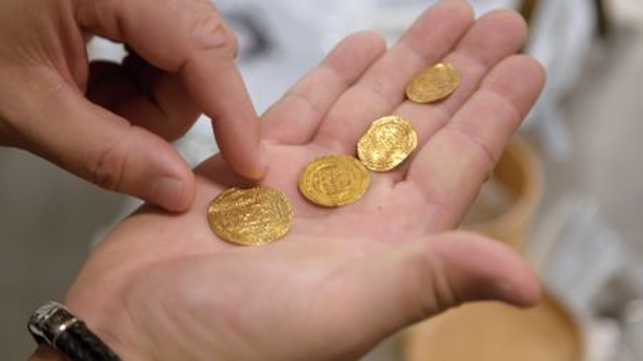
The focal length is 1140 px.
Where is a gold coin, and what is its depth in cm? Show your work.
Pixel: (250, 216)
Opposite edges: (207, 216), (292, 214)
Span in pixels = √((292 − 207)² + (216 − 214)²) = 85 px
True span ≈ 2.2 cm
Depth = focal length × true span / span in pixels = 1140 × 2.2 / 85 = 29.5 cm
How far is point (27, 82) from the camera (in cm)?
29.8
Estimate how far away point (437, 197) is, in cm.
28.7
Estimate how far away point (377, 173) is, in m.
0.310
